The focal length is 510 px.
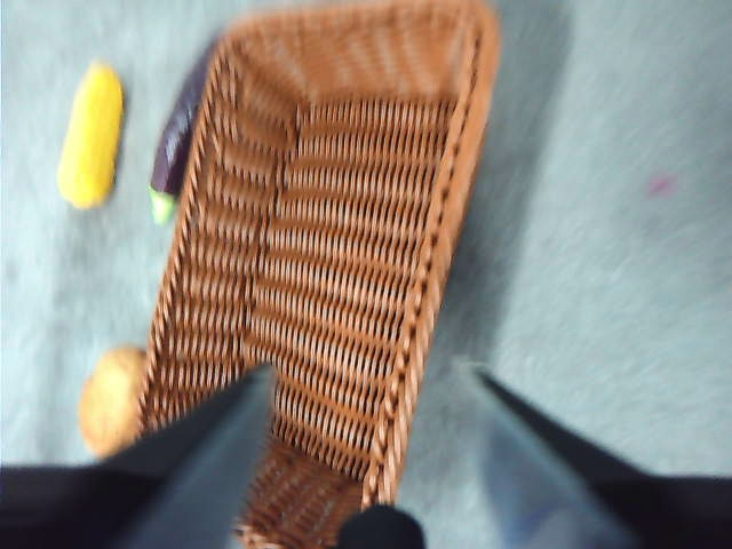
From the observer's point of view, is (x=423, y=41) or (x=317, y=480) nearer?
(x=317, y=480)

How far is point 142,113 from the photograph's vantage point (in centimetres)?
46.9

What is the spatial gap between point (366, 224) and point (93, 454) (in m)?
0.348

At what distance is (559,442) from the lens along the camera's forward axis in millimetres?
76

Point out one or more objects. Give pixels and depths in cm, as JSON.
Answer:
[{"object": "basket", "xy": [332, 263], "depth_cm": 31.3}]

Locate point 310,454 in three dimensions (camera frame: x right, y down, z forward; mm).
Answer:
(-10, 29, 84)

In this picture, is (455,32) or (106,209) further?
(106,209)

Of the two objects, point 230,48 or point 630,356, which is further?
point 230,48

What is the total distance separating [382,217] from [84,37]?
17.87 inches

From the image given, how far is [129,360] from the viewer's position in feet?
1.201

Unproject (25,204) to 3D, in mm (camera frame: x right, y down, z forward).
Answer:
(-390, -77, 577)

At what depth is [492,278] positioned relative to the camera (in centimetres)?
27.6

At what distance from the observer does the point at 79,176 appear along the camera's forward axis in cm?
45.0

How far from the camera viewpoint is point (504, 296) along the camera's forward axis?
271 millimetres

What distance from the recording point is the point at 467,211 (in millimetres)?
287

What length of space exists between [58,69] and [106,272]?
0.265 meters

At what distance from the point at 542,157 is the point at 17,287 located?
22.43 inches

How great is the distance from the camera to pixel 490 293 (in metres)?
0.275
